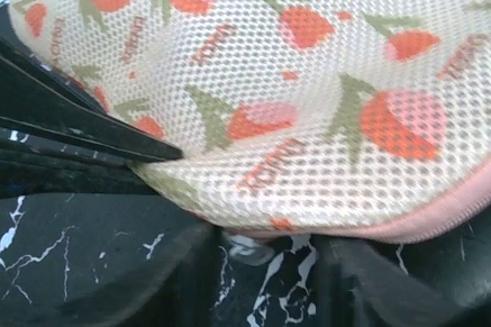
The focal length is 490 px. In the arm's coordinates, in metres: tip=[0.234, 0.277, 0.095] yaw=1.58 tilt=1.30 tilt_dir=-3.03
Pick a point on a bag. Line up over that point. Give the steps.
Bag: at (351, 47)
Spot straight below the gripper: (266, 226)
Error right in the image ≈ 0.029 m
Error up in the image ≈ 0.062 m
Image right, in the arm's axes = (cos(yaw), sin(yaw)) = (cos(1.58), sin(1.58)) = (-0.009, 1.000)
Image up, in the arm's axes = (-sin(yaw), cos(yaw)) = (-1.000, -0.009)
Move = error right × image right + error up × image up = 0.029 × (-0.009, 1.000) + 0.062 × (-1.000, -0.009) = (-0.062, 0.028) m
Goal = tip + move = (0.234, 0.277) + (-0.062, 0.028) = (0.172, 0.305) m
Distance to move = √((-0.062)² + 0.028²) = 0.068 m
Lined up before the move (within 0.02 m)? 0.068 ≥ 0.02, so no
